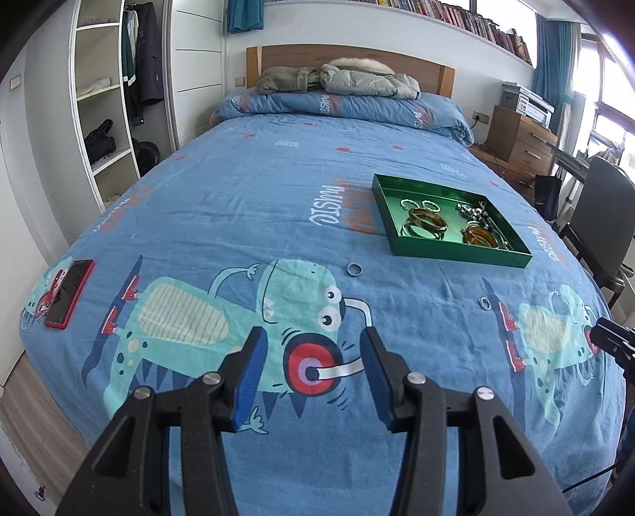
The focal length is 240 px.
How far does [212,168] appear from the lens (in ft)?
1.91

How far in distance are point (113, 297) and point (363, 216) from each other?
1.427 ft

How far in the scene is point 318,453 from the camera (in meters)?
0.17

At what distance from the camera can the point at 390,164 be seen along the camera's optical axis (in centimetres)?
63.1

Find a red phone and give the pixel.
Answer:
(70,293)

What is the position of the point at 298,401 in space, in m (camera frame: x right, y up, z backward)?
(-0.015, -0.128, -0.208)

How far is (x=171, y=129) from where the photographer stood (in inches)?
44.25

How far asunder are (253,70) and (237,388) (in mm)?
2047

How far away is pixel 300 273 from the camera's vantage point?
317 mm

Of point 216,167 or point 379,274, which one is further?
point 216,167

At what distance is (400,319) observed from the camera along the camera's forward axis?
0.899ft

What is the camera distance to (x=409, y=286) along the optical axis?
305mm

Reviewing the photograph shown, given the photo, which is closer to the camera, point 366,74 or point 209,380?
point 209,380

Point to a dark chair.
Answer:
[599,222]

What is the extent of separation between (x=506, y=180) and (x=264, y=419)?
2.08m

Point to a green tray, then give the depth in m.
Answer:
(457, 254), 0.332 m

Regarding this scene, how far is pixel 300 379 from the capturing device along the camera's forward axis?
225 mm

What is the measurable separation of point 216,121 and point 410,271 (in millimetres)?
1453

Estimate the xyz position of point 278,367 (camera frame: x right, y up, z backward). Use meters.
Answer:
(-0.037, -0.102, -0.232)

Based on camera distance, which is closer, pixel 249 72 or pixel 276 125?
pixel 276 125
